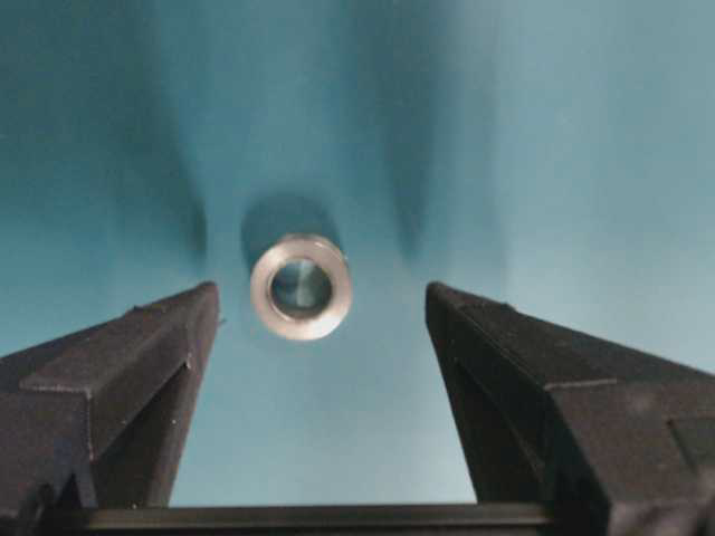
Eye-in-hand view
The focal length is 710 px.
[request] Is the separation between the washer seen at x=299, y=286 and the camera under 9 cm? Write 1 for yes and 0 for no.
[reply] 0
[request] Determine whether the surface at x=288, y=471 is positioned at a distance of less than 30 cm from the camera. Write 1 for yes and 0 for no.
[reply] 1
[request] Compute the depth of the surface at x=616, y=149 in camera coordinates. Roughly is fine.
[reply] From where the picture was taken, the surface at x=616, y=149 is about 16 cm away.
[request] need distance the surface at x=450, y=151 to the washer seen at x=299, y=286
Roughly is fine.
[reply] The direct distance between the surface at x=450, y=151 and the washer seen at x=299, y=286 works out to 5 cm.
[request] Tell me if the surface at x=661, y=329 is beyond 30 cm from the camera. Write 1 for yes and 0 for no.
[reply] 0
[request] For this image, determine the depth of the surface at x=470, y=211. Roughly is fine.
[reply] The distance between the lens and the surface at x=470, y=211 is 16 cm.
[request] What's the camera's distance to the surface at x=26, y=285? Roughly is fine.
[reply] Seen from the camera, the surface at x=26, y=285 lies at a depth of 16 cm.
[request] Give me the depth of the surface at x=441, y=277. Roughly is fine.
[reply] The surface at x=441, y=277 appears at a camera distance of 16 cm.
